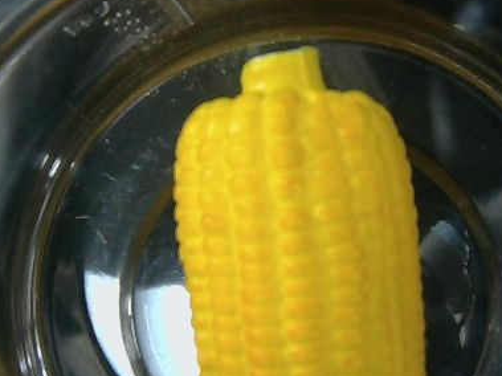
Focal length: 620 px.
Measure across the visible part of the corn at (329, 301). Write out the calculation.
Actual size ≈ 5.2 cm
Opposite edges: (193, 310), (421, 295)
Apparent size = sqrt((421 - 193)^2 + (310 - 295)^2) = 228 px
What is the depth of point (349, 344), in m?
0.129
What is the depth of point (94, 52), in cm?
17.8
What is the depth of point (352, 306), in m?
0.129
